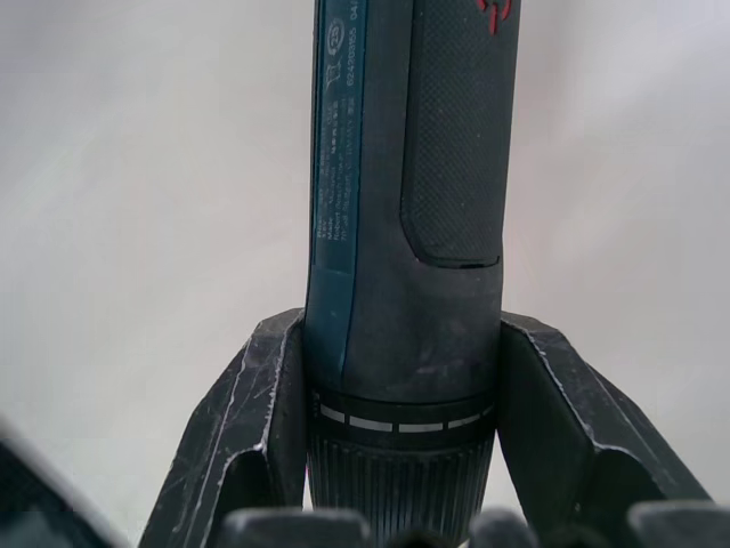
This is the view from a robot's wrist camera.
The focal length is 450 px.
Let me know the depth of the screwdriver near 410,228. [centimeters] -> About 7.0cm.
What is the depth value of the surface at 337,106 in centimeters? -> I'd say 7.0cm.
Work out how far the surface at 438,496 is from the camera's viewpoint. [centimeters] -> 7.9cm from the camera.
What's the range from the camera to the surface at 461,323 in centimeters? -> About 7.3cm.
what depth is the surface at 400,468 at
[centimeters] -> Close to 7.6cm.
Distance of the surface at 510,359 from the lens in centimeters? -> Around 8.1cm.
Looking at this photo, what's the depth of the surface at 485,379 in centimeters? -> 7.8cm from the camera.
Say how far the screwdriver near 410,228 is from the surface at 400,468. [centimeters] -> It's about 4.1cm.
